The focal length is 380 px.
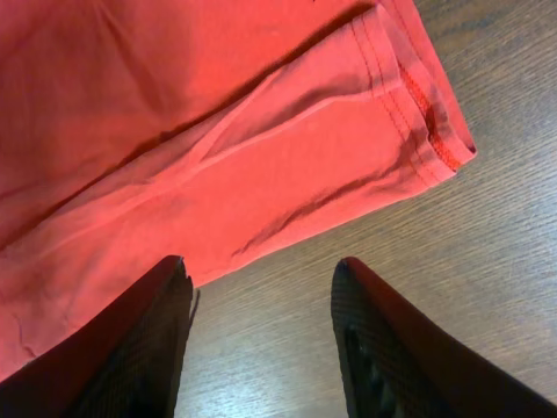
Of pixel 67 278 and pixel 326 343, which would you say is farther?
pixel 67 278

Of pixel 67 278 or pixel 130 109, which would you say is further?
pixel 67 278

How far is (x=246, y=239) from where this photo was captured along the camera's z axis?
0.27 metres

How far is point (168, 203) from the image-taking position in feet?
0.90

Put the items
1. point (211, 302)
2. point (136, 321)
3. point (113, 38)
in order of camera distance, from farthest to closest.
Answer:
point (211, 302)
point (113, 38)
point (136, 321)

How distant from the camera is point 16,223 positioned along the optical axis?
322 millimetres

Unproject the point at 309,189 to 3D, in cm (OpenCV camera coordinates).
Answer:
(1.9, -1.2, 24.2)

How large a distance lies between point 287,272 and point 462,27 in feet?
0.60

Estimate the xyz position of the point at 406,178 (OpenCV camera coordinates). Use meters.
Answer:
(0.075, -0.018, 0.224)

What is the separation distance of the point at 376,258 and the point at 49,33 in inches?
11.01

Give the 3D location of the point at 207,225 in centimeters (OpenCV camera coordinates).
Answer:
(-5.2, 1.2, 27.2)

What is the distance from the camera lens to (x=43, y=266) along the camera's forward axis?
0.33 m

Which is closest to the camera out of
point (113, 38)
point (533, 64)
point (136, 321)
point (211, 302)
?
point (136, 321)

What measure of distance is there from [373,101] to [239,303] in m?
0.17

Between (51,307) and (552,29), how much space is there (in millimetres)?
419

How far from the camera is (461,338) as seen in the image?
249 millimetres

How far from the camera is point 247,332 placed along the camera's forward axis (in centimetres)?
29.4

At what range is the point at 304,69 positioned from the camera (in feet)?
0.72

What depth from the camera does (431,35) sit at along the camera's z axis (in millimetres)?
212

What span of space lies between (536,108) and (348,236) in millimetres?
126

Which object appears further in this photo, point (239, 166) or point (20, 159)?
point (20, 159)

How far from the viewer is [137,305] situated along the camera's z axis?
2.72 inches

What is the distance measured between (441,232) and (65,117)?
0.28 meters
